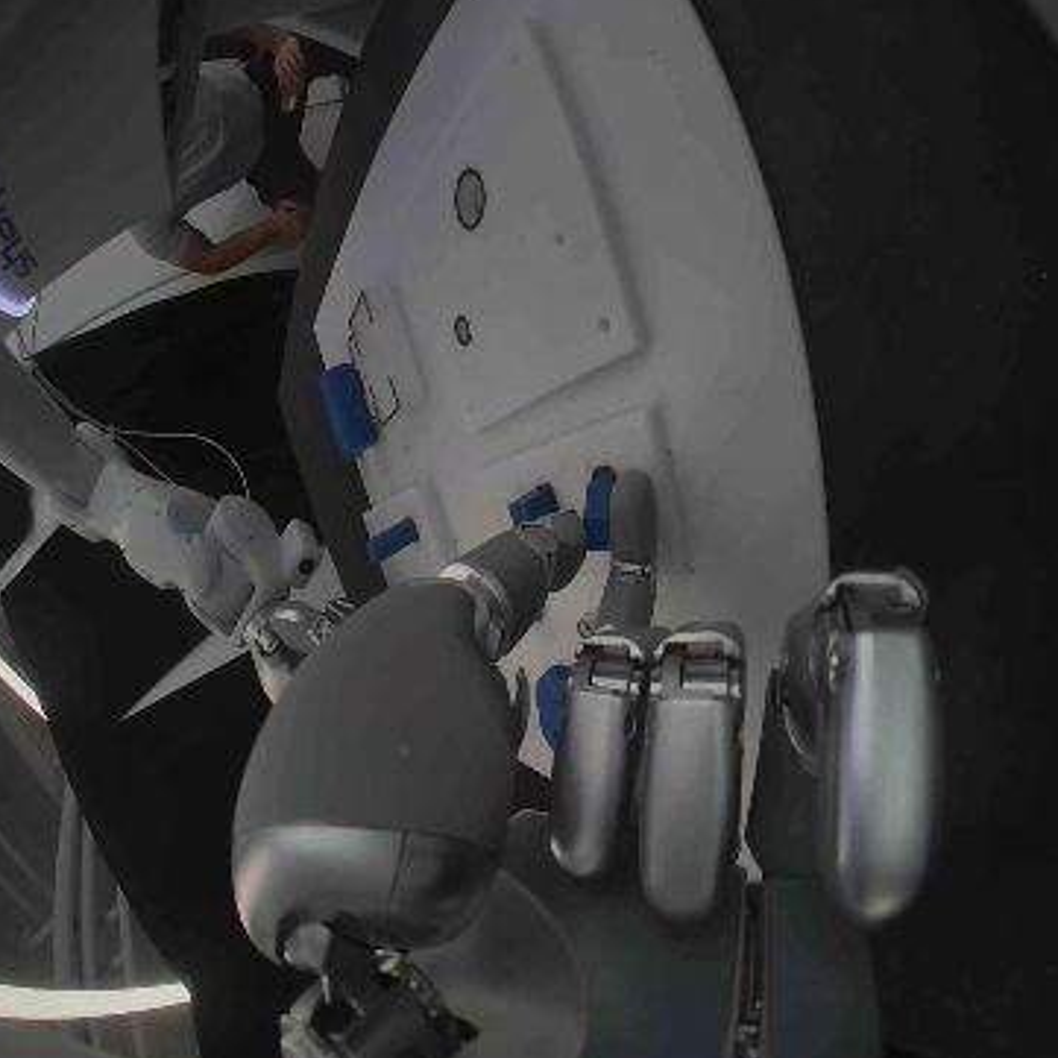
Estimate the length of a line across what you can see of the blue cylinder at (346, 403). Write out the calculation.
True span ≈ 6.1 cm
Edges: (335, 366), (361, 453)
Span in pixels = √((361 - 335)² + (453 - 366)²) = 91 px
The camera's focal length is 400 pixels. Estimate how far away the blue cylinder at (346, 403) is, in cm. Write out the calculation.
Depth = focal length · true span / span in pixels = 400 · 6.1 / 91 = 26.8 cm
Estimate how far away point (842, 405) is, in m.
0.089
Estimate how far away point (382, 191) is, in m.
0.186
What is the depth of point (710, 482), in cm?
12.6
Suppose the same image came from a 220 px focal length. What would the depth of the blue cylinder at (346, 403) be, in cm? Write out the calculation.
Depth = focal length · true span / span in pixels = 220 · 6.1 / 91 = 14.7 cm
